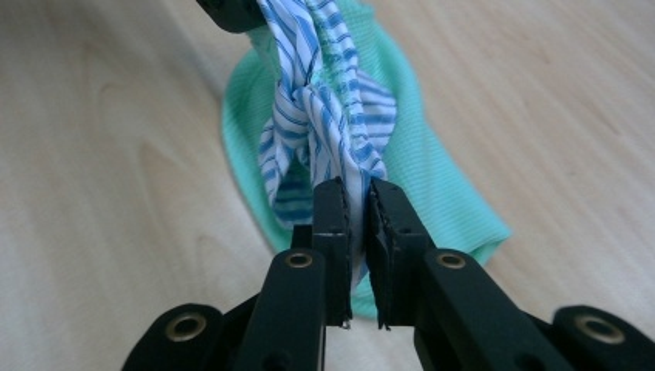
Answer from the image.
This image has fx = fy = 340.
Q: depth of the green cloth at (431, 178)
Measure in cm. Answer in JSON.
A: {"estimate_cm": 18.7}
Q: Could you tell me how far apart the striped cloth at (325, 132) and the point at (115, 226) really are? Measure in cm. Answer in JSON.
A: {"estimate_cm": 11.5}
Q: I want the one farther from the camera, the striped cloth at (325, 132) or the point at (600, 240). Answer in JSON.
A: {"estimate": "point at (600, 240)"}
Q: how far apart the green cloth at (431, 178) and the point at (600, 240)
Measure in cm. Answer in JSON.
A: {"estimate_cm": 11.3}
Q: What's the straight distance from the point at (635, 104) over to the point at (127, 214)? Measure in cm. Answer in JSON.
A: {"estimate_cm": 35.4}
Q: How far is the point at (289, 201) to the point at (311, 272)? Measure in cm. Answer in JSON.
A: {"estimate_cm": 9.1}
Q: which is deeper the point at (311, 272) or the point at (635, 104)
Answer in JSON.
A: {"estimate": "point at (635, 104)"}
Q: If you measured from the camera, would the point at (402, 246) or the point at (127, 214) be closer? Answer in JSON.
A: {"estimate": "point at (402, 246)"}
